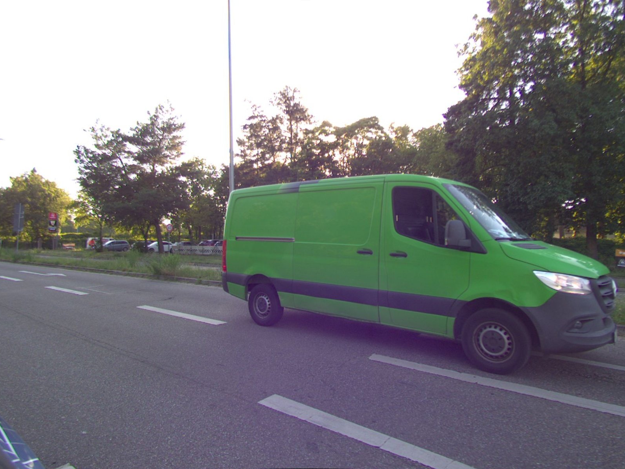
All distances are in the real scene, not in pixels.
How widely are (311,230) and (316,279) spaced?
2.39ft

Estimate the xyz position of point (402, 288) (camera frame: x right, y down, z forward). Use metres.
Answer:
(1.11, 0.64, 4.82)

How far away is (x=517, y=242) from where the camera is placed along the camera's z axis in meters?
4.89

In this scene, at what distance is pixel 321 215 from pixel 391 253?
1.28m

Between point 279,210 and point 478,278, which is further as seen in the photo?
point 279,210

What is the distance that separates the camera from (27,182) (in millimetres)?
66879

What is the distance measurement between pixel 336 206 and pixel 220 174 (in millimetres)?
60613

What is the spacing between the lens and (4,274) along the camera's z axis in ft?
57.8

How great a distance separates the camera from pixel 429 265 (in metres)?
4.66

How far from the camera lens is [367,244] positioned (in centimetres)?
519

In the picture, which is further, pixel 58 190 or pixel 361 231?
pixel 58 190

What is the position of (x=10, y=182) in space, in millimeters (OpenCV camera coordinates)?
(-52960, -8871, 67746)

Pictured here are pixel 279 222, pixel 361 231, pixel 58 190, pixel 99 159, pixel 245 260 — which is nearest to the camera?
pixel 361 231

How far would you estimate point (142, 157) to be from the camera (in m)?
36.6

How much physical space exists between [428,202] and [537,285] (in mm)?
1469

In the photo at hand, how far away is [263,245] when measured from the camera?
21.2 ft

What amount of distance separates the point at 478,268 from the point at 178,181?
4388cm

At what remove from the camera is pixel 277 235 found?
20.7ft

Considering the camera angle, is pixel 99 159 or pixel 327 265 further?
pixel 99 159

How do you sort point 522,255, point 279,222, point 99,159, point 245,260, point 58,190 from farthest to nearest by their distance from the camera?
1. point 58,190
2. point 99,159
3. point 245,260
4. point 279,222
5. point 522,255

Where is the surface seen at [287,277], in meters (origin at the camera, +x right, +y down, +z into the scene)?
(-0.39, 0.65, 6.11)

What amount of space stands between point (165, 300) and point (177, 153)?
112 feet

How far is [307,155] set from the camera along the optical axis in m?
45.3
